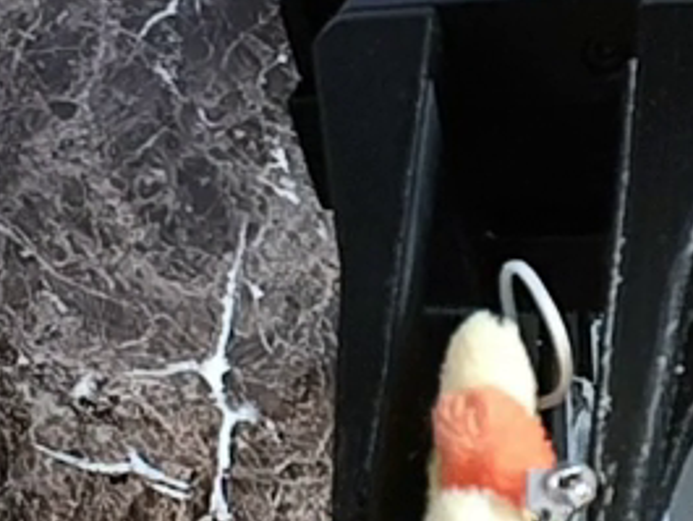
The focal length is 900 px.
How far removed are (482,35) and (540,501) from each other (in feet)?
0.266

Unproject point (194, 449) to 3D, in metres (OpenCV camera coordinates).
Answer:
(-0.071, 0.088, 0.411)

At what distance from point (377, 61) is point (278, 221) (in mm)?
391

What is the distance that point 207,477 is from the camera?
0.404 m

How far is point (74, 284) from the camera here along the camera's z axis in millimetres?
436

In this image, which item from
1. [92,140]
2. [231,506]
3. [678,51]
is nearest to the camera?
[678,51]

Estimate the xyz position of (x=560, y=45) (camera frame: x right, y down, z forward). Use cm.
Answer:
(3.3, -3.3, 13.2)

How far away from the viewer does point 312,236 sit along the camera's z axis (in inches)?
20.51

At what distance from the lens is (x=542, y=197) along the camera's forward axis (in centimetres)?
15.5

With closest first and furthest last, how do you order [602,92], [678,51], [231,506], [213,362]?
[678,51]
[602,92]
[231,506]
[213,362]

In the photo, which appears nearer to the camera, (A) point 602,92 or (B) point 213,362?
(A) point 602,92

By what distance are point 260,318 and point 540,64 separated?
0.351 meters

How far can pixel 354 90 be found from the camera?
0.127 meters

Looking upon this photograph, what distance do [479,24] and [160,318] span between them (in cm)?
33.9

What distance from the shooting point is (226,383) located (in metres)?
0.439

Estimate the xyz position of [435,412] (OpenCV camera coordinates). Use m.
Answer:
(0.009, 0.015, 0.089)

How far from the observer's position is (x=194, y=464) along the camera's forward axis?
0.405 meters

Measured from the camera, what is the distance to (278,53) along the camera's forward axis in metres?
0.612

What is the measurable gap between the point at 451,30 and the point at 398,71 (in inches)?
0.63

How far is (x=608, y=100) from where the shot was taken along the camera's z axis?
137 mm

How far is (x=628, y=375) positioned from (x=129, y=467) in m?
0.333

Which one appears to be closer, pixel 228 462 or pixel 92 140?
pixel 228 462
